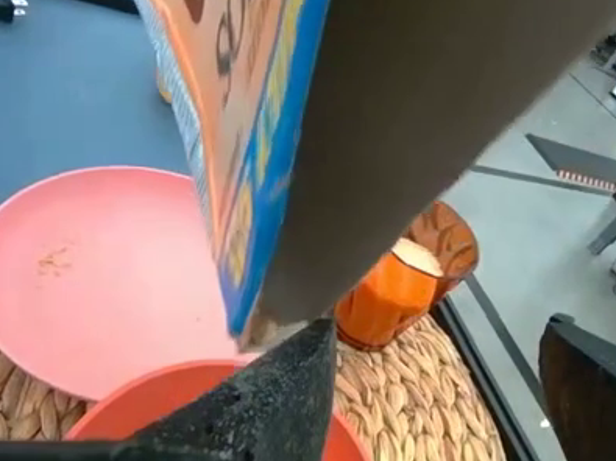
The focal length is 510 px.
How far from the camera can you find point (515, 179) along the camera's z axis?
2794 mm

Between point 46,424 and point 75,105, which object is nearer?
point 46,424

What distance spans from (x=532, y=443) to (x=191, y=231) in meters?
0.320

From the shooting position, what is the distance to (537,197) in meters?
2.744

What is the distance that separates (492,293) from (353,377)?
173.5cm

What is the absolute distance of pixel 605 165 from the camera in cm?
350.7

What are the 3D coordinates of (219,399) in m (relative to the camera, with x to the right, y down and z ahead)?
(-0.012, 0.023, 0.069)

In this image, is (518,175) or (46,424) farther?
(518,175)

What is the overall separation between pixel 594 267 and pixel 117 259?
2599 mm

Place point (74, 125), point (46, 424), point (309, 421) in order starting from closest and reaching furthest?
point (309, 421) < point (46, 424) < point (74, 125)

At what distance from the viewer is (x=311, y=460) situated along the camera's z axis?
0.084 m

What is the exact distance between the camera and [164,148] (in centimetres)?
50.0

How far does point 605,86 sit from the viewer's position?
4.895 meters

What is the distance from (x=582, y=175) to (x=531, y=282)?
4.992 feet

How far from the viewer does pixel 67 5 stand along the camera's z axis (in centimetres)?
62.3

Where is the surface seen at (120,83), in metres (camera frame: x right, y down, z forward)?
(-0.186, -0.149, 0.549)

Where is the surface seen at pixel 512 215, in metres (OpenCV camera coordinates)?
(1.059, -0.078, 2.467)

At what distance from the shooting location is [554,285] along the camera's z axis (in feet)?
7.015

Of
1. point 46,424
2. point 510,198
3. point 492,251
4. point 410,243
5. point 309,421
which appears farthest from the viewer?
point 510,198

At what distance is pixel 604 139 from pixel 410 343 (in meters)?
4.368

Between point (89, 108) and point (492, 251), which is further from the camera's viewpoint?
point (492, 251)

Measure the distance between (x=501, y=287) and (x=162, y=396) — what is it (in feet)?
6.416

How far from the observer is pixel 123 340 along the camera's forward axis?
325mm
